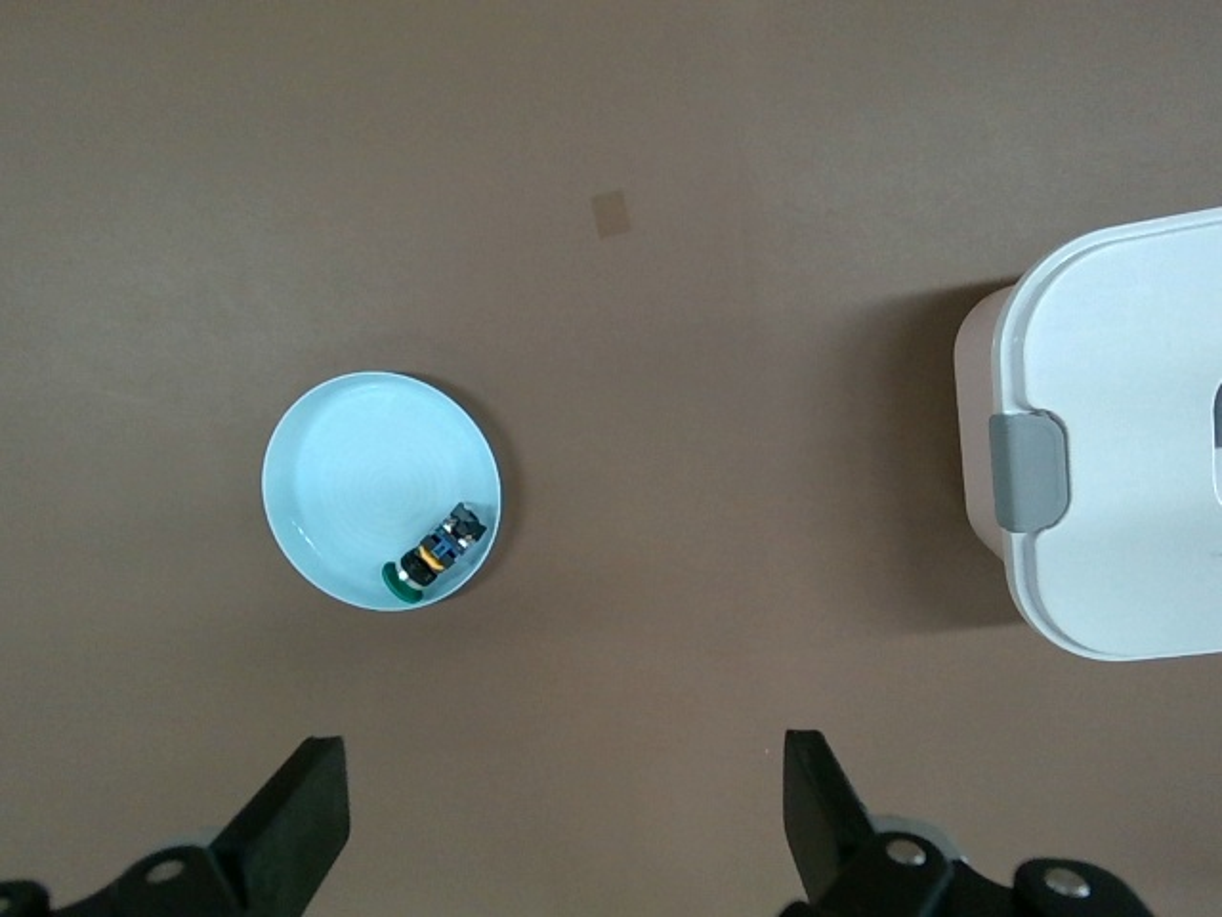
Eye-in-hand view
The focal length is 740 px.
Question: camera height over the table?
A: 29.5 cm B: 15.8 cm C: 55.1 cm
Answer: C

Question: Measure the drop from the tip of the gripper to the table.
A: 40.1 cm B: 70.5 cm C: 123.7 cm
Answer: A

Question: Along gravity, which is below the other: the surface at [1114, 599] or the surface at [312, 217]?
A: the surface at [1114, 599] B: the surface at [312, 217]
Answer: B

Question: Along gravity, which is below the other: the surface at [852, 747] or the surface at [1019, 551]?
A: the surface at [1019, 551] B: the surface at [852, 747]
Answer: B

